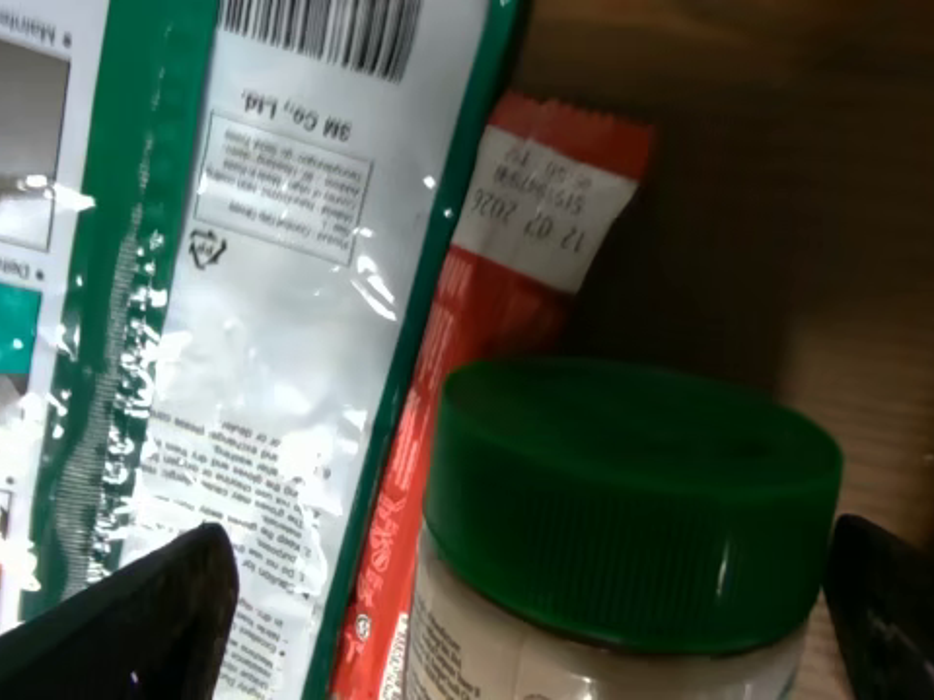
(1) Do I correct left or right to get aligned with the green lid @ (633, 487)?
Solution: Right.
